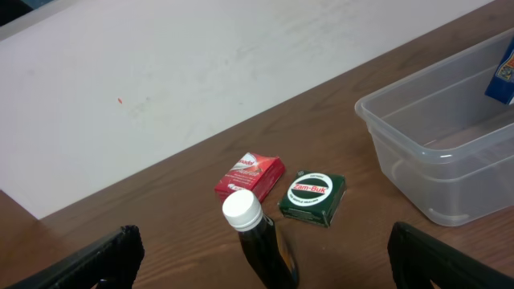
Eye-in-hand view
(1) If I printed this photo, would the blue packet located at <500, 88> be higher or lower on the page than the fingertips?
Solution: higher
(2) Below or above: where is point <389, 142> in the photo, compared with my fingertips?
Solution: above
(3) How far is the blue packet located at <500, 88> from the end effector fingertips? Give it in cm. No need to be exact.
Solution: 31 centimeters
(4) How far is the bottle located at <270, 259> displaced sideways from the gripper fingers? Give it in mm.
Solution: 11 millimeters right
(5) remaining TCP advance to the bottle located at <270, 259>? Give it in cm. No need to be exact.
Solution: 9 centimeters
